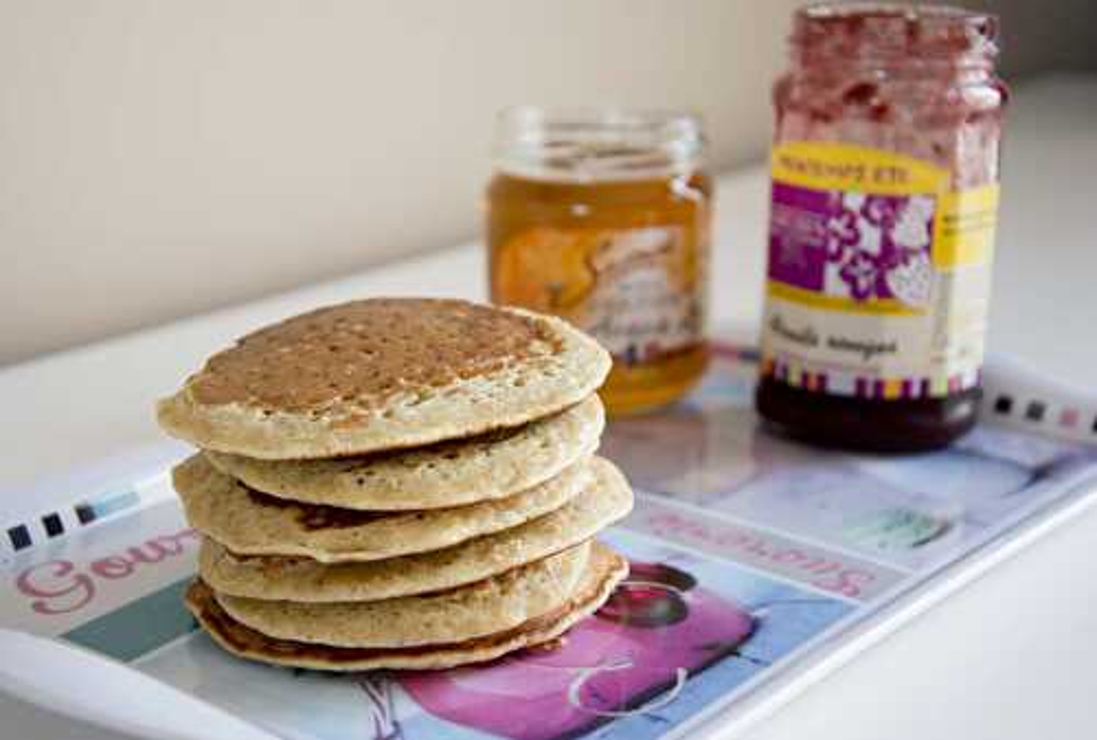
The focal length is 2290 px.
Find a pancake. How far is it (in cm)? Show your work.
Position in the image: (385, 378)
Opposite edges: (156, 409), (604, 352)
Span in pixels = √((604 - 156)² + (409 - 352)²) = 452 px
Physical span ≈ 10.8 cm
Depth = focal length · physical span / span in pixels = 2290 · 10.8 / 452 = 54.7 cm
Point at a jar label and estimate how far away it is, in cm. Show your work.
Position in the image: (874, 273)
Opposite edges: (839, 143), (909, 396)
Span in pixels = √((909 - 839)² + (396 - 143)²) = 263 px
Physical span ≈ 7.5 cm
Depth = focal length · physical span / span in pixels = 2290 · 7.5 / 263 = 65.3 cm
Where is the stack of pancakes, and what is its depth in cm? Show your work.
Position in the image: (400, 484)
Opposite edges: (185, 506), (611, 466)
Span in pixels = √((611 - 185)² + (506 - 466)²) = 428 px
Physical span ≈ 10.0 cm
Depth = focal length · physical span / span in pixels = 2290 · 10.0 / 428 = 53.5 cm
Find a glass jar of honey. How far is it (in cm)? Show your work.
Position in the image: (608, 238)
Opposite edges: (553, 113), (676, 398)
Span in pixels = √((676 - 553)² + (398 - 113)²) = 310 px
Physical span ≈ 9.4 cm
Depth = focal length · physical span / span in pixels = 2290 · 9.4 / 310 = 69.4 cm
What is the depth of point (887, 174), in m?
0.639
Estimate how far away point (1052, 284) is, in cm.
85.5
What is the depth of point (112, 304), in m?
0.769
